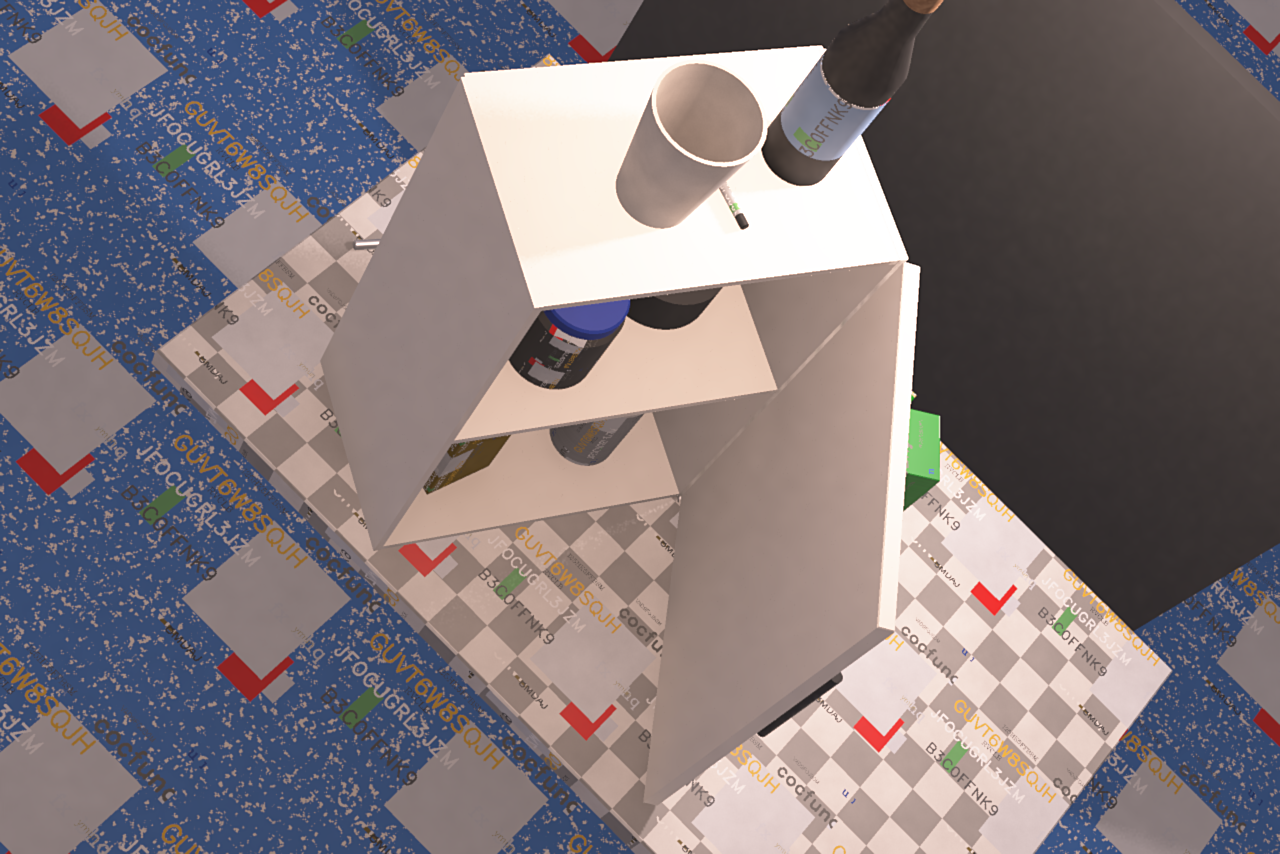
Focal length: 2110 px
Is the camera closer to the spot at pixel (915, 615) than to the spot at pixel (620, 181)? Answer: No.
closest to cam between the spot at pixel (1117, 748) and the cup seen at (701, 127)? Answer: The cup seen at (701, 127).
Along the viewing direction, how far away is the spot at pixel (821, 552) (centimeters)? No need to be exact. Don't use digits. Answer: One hundred sixty-six centimetres.
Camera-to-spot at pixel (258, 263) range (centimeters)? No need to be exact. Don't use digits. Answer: Three hundred one centimetres.
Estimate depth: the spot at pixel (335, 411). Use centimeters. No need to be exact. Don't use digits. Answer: One hundred ninety-seven centimetres.
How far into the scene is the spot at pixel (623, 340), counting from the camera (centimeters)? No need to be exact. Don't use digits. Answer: One hundred eighty-two centimetres.
